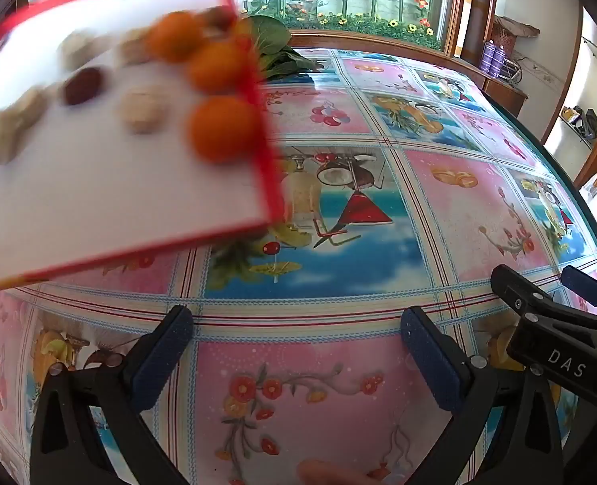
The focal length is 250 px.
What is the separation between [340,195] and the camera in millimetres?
160

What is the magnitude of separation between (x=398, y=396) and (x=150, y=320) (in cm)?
12.8

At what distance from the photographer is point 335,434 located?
0.08 meters

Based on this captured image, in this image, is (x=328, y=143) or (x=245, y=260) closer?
(x=245, y=260)

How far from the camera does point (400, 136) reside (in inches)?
8.22

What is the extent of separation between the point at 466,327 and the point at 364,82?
0.35m

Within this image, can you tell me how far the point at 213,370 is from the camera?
9.7 centimetres

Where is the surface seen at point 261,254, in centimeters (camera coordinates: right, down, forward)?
(-2.0, 0.7, 13.4)

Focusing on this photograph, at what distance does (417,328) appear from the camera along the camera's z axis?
9.2 centimetres

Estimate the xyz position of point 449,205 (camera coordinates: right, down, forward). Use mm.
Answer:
(113, -27, 158)

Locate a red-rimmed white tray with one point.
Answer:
[98, 200]

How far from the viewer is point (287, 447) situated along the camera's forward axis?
0.254 ft

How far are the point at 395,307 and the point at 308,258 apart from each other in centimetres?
5.3

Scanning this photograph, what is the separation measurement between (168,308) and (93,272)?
7.1 cm

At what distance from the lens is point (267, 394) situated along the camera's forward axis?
0.09 metres

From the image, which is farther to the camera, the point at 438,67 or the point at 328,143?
the point at 438,67

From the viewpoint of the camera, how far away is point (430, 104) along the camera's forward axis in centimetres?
27.5

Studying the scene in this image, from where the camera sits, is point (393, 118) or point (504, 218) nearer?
point (504, 218)
